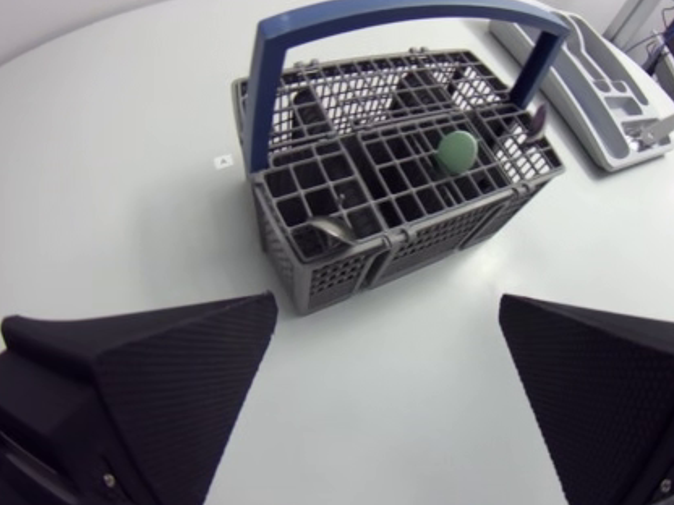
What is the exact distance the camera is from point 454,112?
243 millimetres

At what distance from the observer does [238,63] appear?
0.400m

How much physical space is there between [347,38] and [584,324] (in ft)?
1.618

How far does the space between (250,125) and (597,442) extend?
0.186 m

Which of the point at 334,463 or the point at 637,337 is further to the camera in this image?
the point at 334,463

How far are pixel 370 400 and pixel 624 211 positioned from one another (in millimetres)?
419

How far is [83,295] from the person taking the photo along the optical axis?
27.2 centimetres

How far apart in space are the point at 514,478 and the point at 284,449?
19.5 centimetres

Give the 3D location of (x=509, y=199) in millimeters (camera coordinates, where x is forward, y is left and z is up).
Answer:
(231, -118, 35)

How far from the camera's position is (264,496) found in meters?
0.232

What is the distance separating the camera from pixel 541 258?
342mm

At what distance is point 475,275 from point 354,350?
134 mm

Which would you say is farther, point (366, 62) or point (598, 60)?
point (598, 60)

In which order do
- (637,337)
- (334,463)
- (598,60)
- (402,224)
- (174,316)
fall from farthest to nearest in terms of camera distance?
(598,60) → (334,463) → (402,224) → (174,316) → (637,337)

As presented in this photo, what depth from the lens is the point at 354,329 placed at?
0.966ft

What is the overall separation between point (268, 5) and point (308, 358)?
19.55 inches

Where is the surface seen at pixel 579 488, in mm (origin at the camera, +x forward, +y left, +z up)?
(61, -55, -60)

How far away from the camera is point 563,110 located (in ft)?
1.425

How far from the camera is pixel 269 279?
0.303 meters

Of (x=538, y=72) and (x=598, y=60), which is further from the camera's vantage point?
(x=598, y=60)

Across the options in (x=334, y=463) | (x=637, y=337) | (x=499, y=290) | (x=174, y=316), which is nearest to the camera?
(x=637, y=337)

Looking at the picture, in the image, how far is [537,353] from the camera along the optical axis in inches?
3.50

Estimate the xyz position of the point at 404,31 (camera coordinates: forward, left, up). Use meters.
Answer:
(0.473, -0.094, 0.332)
